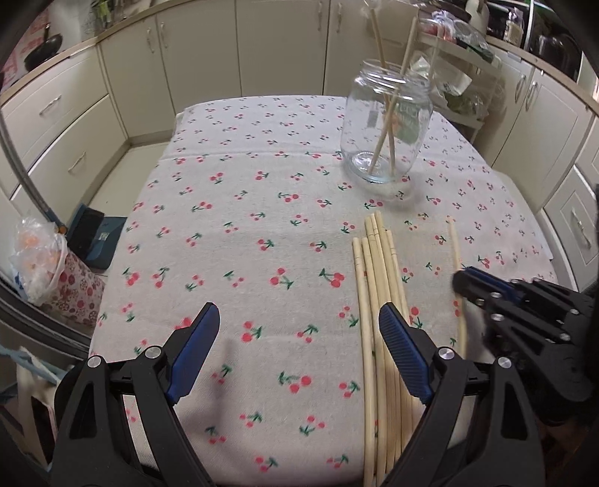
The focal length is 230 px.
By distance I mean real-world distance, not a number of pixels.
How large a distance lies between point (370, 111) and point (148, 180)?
0.25 m

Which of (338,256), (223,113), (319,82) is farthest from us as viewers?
(319,82)

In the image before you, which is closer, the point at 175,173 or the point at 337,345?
the point at 337,345

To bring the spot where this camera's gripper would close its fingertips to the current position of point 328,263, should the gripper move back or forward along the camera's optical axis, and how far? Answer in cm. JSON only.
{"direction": "forward", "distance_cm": 4.0}

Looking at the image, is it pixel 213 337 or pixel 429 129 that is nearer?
pixel 213 337

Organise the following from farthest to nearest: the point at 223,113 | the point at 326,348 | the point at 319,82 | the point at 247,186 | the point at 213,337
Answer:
the point at 319,82
the point at 223,113
the point at 247,186
the point at 326,348
the point at 213,337

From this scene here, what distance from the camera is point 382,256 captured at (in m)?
0.17

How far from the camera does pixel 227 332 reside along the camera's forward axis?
135 mm

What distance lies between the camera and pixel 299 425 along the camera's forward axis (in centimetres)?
10.2

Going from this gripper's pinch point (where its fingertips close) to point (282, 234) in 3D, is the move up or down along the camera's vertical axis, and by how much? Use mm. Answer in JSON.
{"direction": "up", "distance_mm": 42}

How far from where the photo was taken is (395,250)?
0.18 metres

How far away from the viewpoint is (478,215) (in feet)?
0.68

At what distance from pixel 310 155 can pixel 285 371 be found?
0.720 ft

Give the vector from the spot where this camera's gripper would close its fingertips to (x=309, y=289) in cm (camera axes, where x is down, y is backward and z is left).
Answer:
(-0.3, -2.7, -0.8)

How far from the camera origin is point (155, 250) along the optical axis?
16.7 cm

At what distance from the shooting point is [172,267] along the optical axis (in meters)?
0.16

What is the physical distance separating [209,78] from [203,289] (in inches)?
41.97

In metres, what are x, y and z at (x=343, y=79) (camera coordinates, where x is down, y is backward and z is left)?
(-0.716, -0.808, -0.201)

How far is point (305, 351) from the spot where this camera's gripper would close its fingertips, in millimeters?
31

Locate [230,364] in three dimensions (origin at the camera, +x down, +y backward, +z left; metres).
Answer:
(0.074, -0.123, 0.041)

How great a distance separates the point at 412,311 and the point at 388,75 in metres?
0.19

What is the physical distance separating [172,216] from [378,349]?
201 mm

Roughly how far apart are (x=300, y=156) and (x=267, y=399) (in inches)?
9.25

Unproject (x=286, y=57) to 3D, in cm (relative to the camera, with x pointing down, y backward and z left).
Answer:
(-78.0, -73.5, 4.6)

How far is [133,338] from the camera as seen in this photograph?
122 millimetres

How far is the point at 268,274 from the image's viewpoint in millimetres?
162

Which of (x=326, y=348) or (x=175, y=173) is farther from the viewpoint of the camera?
(x=175, y=173)
